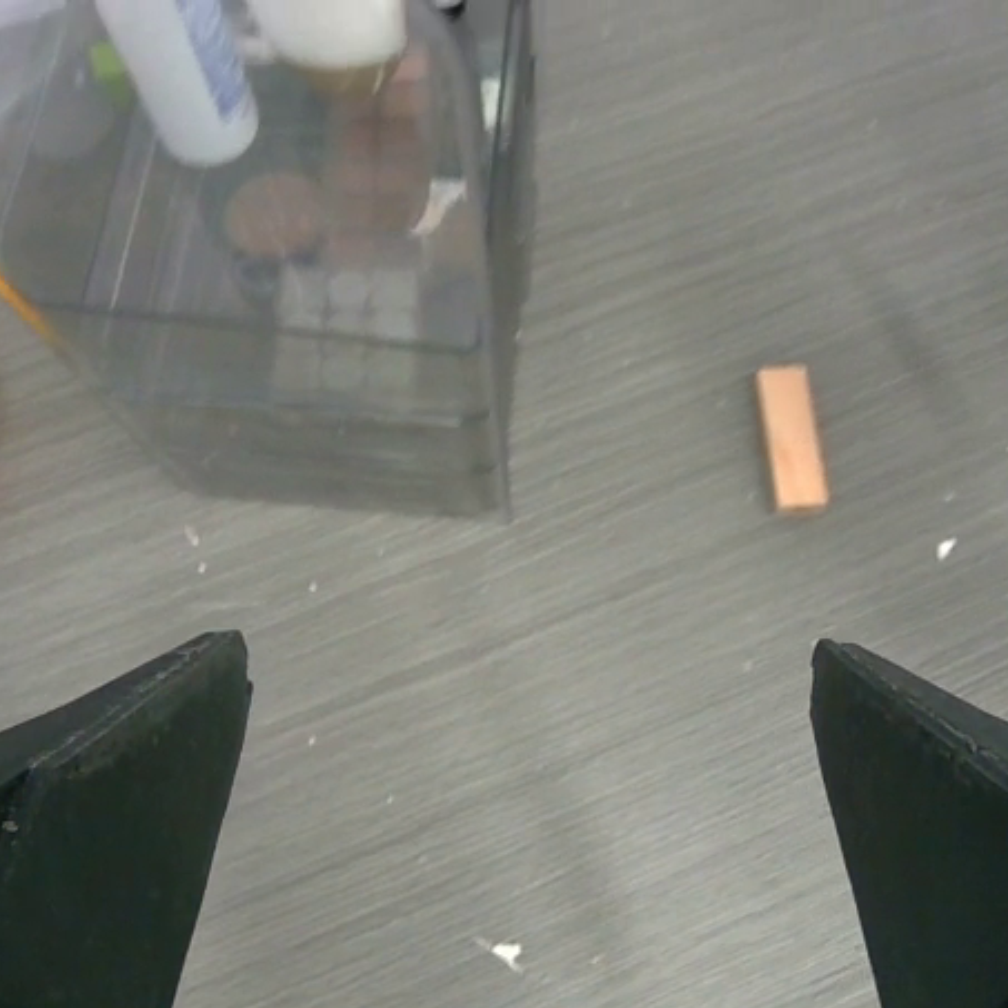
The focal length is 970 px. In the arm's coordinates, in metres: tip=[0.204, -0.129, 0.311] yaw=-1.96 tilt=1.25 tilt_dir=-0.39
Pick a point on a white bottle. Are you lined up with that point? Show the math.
White bottle: pixel (179, 45)
Spot straight below the gripper: (529, 824)
Error right in the image ≈ -0.132 m
Error up in the image ≈ 0.261 m
Image right, in the arm's axes = (cos(yaw), sin(yaw)) = (cos(-1.96), sin(-1.96)) = (-0.379, -0.925)
Image up, in the arm's axes = (-sin(yaw), cos(yaw)) = (0.925, -0.379)
Move = error right · image right + error up · image up = -0.132 · (-0.379, -0.925) + 0.261 · (0.925, -0.379) = (0.291, 0.023) m
Target = tip + move = (0.204, -0.129) + (0.291, 0.023) = (0.495, -0.106) m
Distance to move = √(0.291² + 0.023²) = 0.292 m
Lined up (within 0.02 m)? 0.292 ≥ 0.02, so no
